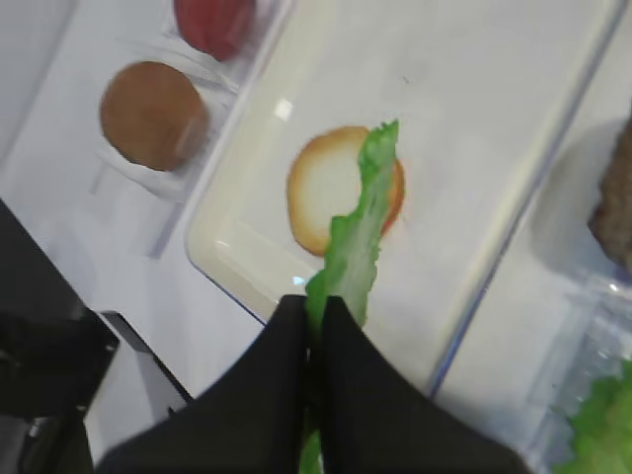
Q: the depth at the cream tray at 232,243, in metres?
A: ~0.419 m.
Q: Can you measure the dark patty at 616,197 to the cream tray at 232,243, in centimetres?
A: ~30.2 cm.
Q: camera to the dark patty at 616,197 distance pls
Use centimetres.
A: ~18.4 cm.
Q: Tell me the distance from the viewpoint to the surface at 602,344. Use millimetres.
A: ~244 mm.
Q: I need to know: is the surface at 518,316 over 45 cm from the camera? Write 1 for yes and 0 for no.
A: 0
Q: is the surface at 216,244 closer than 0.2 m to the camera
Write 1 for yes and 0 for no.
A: 0
